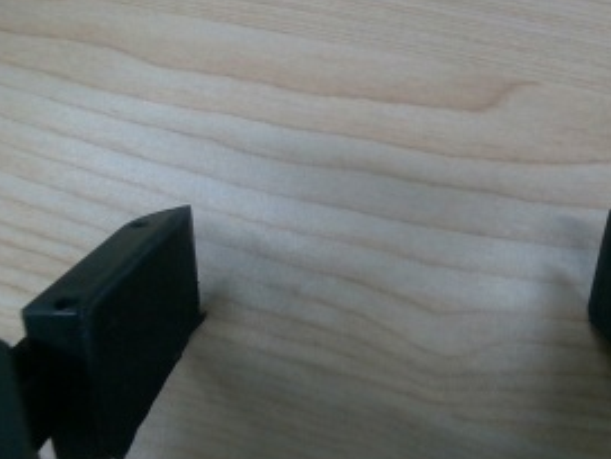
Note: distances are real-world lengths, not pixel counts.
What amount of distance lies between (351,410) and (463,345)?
2.6 centimetres

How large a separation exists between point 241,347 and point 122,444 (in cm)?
3.4

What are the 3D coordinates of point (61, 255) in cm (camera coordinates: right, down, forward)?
(-5.3, 0.6, 11.2)

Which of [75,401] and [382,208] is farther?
[382,208]

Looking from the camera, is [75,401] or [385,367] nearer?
[75,401]

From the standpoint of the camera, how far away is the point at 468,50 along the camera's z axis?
0.421 ft

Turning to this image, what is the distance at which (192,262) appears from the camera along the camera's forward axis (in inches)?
3.49

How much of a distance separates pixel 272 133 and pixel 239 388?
0.197ft

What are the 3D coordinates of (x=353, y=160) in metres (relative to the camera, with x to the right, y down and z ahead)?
(0.012, -0.017, 0.117)

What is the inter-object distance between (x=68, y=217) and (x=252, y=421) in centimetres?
6.3

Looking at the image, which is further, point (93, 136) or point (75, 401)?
point (93, 136)

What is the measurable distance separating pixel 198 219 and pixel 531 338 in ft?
0.249

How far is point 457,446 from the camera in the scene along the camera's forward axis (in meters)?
0.089

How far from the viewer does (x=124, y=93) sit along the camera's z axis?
131 mm

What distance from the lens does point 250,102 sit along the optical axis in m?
0.127

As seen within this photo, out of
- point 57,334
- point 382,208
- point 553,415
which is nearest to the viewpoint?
point 57,334

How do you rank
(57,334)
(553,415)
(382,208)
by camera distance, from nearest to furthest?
1. (57,334)
2. (553,415)
3. (382,208)

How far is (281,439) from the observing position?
0.092 metres

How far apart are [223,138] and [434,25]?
6.7cm

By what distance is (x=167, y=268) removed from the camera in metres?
0.079

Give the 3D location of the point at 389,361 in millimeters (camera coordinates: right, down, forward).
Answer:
(17, 26, 96)

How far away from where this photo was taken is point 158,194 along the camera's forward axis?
117 millimetres

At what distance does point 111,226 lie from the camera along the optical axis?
11.4 centimetres
